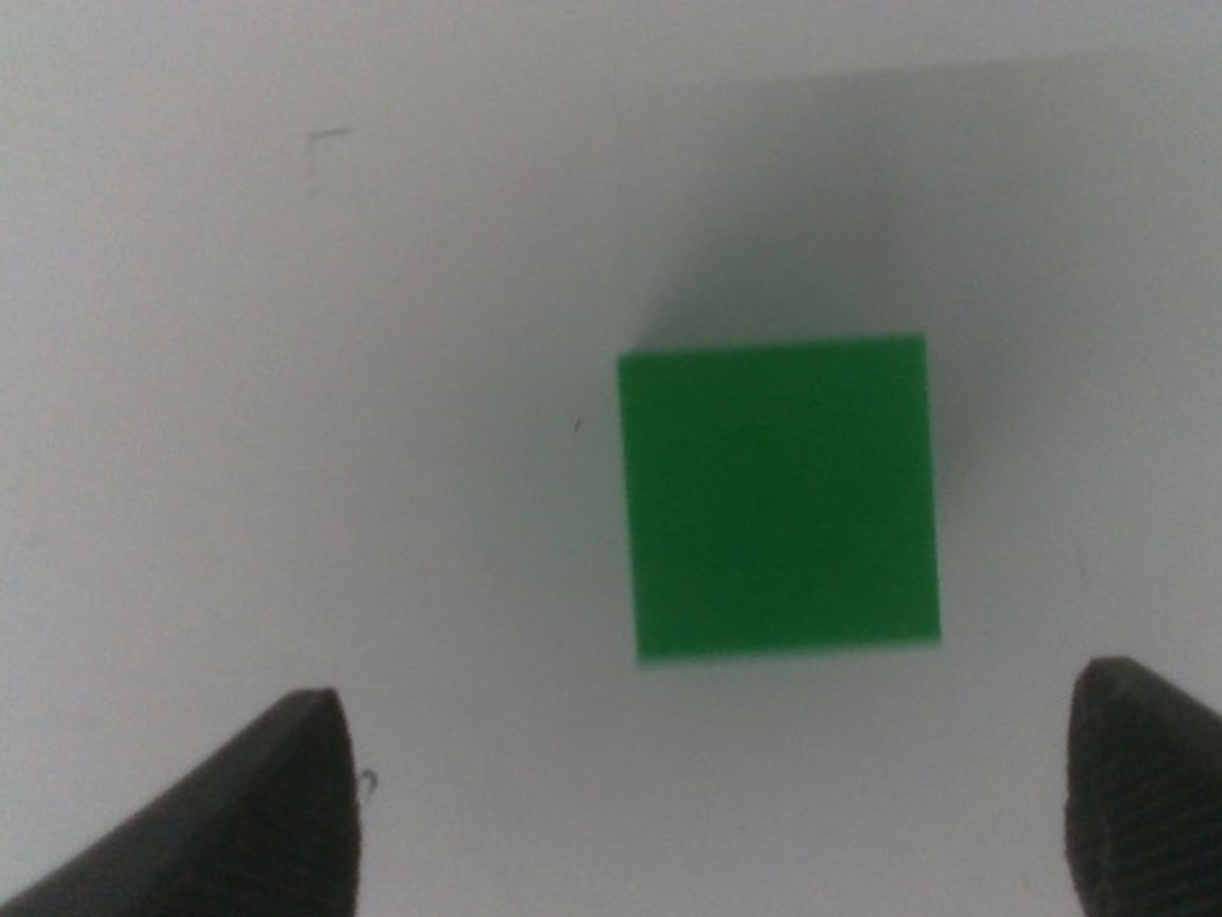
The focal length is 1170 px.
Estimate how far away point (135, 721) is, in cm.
23.2
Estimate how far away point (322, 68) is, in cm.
22.5
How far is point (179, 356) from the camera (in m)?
0.228
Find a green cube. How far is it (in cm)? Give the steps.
Pixel: (777, 431)
Endpoints: (770, 346), (791, 649)
Span in the image = √((791 − 770)² + (649 − 346)²) = 304 px
True span ≈ 4.6 cm
Depth = focal length × true span ÷ span in the image = 1170 × 4.6 ÷ 304 = 17.7 cm
